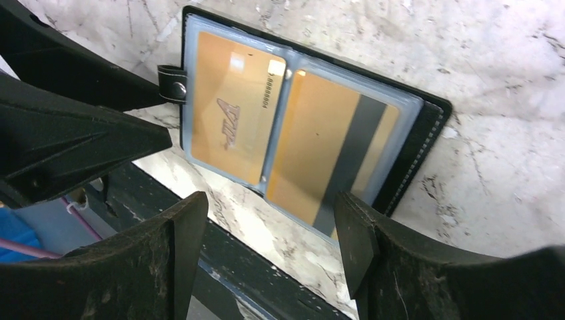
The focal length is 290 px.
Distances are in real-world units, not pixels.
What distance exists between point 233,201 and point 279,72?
0.373 feet

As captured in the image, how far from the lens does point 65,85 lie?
18.2 centimetres

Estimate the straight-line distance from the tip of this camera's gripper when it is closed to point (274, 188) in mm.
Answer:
31

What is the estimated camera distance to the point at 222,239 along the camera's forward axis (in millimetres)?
255

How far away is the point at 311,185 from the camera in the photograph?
16.5 centimetres

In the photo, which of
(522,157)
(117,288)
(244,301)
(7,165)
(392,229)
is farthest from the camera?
(244,301)

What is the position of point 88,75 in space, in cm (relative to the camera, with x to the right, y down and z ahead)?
(-12.5, -5.5, 18.2)

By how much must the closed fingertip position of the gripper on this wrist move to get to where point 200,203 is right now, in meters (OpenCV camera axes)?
(-0.032, 0.001, -0.015)

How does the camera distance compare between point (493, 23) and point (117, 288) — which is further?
point (493, 23)

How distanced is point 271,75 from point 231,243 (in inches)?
6.16

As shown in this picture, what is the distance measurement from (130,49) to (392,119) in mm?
201

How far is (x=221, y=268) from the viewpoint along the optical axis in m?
0.275

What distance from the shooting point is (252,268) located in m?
0.249

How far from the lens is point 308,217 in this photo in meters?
0.175

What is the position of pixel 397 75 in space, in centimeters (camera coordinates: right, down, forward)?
(5.1, -4.0, 13.1)

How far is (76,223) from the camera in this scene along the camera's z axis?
43.7 centimetres

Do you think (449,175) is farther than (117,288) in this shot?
Yes

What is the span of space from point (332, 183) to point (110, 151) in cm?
12.7

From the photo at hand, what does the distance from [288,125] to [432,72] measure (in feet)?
0.238

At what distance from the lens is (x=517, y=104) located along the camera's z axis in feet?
0.369

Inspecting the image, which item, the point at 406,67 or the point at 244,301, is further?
the point at 244,301

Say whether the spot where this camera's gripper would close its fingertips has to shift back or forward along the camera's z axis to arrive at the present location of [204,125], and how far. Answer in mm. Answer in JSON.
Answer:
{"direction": "forward", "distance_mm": 42}

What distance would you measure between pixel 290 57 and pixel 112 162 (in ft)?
0.393

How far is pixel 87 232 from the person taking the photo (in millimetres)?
425

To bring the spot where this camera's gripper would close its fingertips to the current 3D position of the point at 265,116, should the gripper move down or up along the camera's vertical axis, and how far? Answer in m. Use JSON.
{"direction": "up", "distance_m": 0.044}

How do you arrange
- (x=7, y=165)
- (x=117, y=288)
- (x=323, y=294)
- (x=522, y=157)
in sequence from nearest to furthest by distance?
1. (x=117, y=288)
2. (x=522, y=157)
3. (x=7, y=165)
4. (x=323, y=294)

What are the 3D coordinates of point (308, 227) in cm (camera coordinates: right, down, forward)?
(1.5, 4.0, 17.8)
